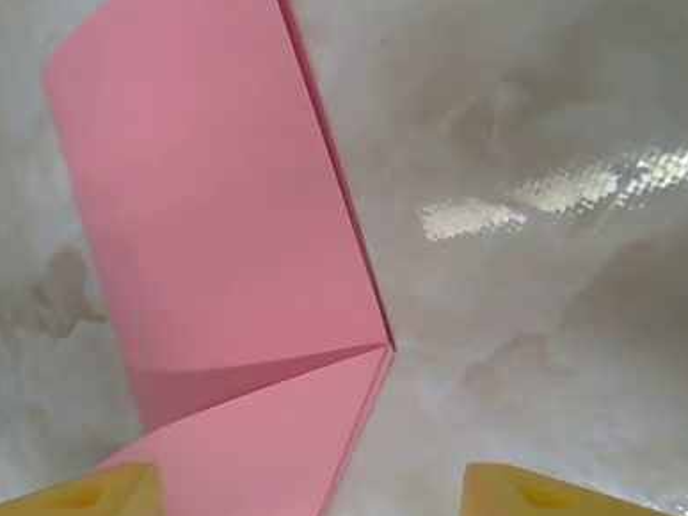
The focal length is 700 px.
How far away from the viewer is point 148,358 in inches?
7.70

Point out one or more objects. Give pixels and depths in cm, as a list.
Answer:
- paper [207, 189]: 16.7 cm

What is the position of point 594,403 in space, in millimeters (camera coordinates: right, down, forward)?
(41, 24, 118)

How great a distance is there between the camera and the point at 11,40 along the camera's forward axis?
0.21 m

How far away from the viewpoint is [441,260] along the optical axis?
13.1 cm

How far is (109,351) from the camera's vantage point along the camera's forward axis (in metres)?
0.21

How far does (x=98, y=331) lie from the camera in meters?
0.21

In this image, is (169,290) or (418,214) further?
(169,290)

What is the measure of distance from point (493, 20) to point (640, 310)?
52 millimetres

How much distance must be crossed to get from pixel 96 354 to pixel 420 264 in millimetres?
124

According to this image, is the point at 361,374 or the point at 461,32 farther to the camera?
the point at 361,374

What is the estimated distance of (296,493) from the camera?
168 millimetres

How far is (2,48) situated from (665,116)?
195 millimetres

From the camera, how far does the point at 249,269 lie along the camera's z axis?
163mm

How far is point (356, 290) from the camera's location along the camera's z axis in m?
0.14

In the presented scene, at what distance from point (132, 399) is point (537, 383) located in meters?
0.13

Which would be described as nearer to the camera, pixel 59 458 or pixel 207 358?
pixel 207 358

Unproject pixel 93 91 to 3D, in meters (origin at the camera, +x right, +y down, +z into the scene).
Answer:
(-0.069, -0.046, 0.187)
